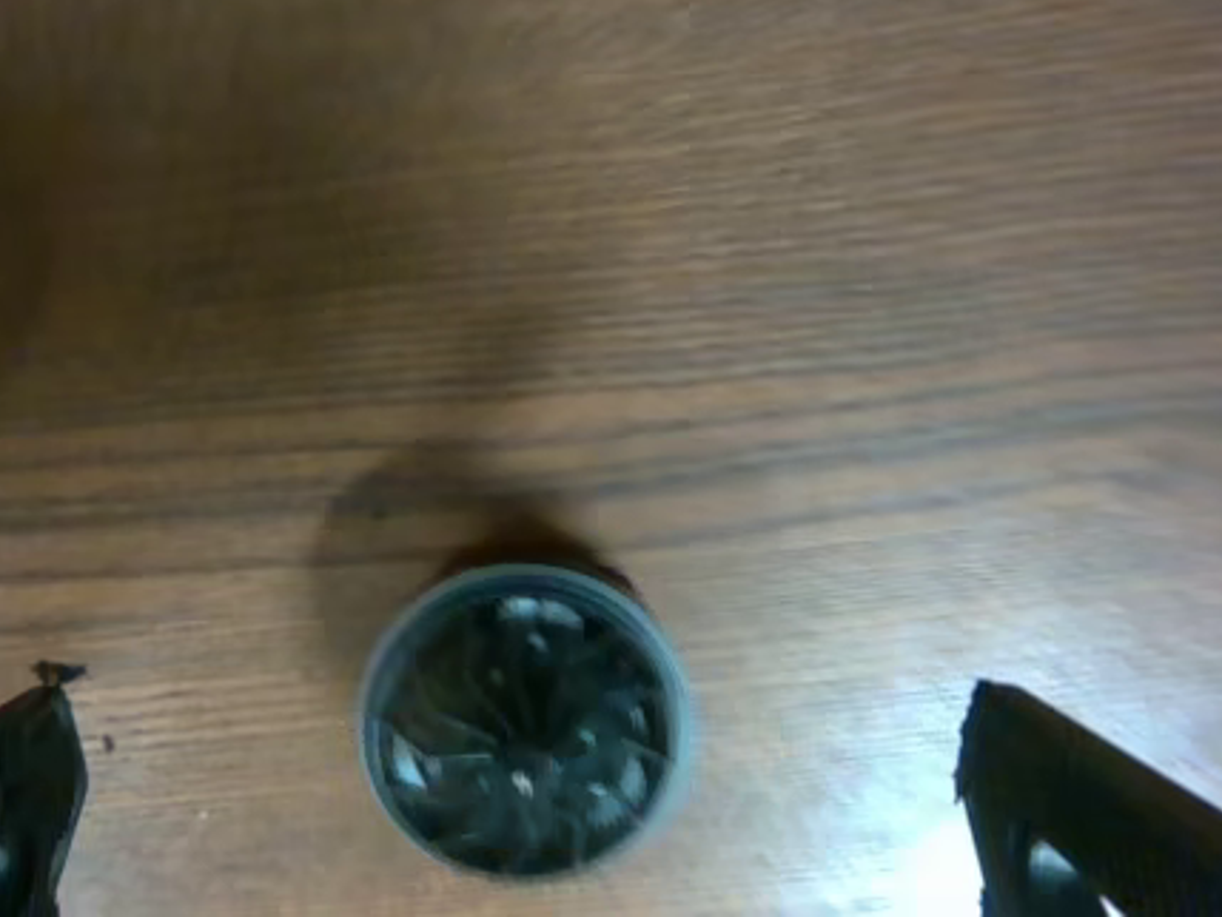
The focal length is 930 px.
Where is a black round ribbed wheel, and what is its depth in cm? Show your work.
Location: (522, 693)
Endpoints: (363, 720), (687, 720)
Apparent size = 687 - 363 = 324 px
Real size: about 5.1 cm
Depth = focal length * real size / apparent size = 930 * 5.1 / 324 = 14.6 cm
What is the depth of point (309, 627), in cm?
16.7
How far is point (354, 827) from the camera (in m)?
0.170
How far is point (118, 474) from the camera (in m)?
0.167
